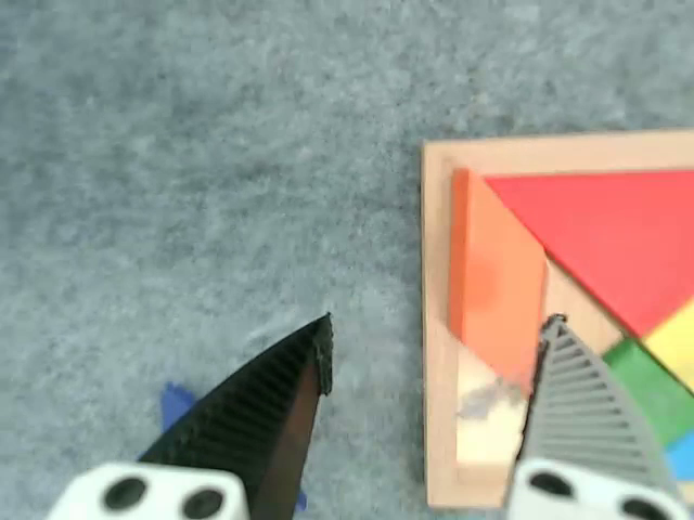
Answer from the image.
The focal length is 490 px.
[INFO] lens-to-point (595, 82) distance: 0.13 m.
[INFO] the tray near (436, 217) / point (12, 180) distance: 0.12 m.
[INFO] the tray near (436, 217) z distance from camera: 0.13 m.
